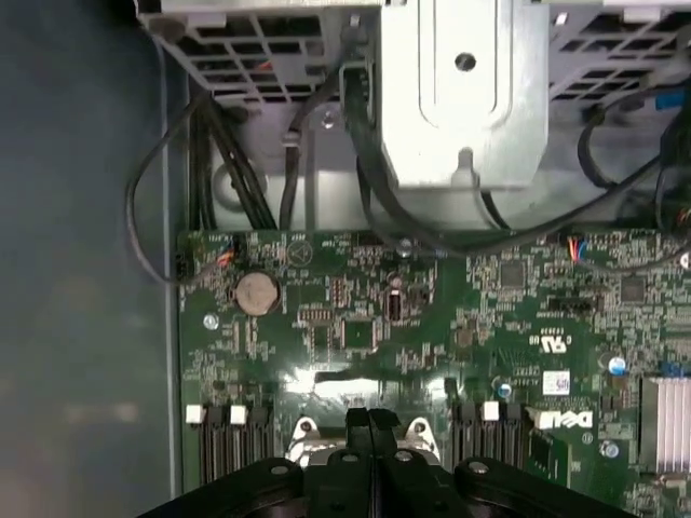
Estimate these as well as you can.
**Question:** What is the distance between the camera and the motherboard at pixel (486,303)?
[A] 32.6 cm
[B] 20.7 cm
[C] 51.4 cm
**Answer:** [B] 20.7 cm

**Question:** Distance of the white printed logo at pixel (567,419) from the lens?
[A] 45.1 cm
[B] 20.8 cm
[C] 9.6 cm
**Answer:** [B] 20.8 cm

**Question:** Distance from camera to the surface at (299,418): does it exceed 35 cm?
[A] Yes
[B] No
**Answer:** [B] No

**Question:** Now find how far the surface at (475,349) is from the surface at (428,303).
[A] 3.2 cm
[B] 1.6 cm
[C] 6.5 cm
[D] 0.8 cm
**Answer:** [A] 3.2 cm

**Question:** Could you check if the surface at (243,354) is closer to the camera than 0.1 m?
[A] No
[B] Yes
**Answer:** [A] No

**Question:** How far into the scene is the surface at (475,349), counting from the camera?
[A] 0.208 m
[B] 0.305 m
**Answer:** [A] 0.208 m

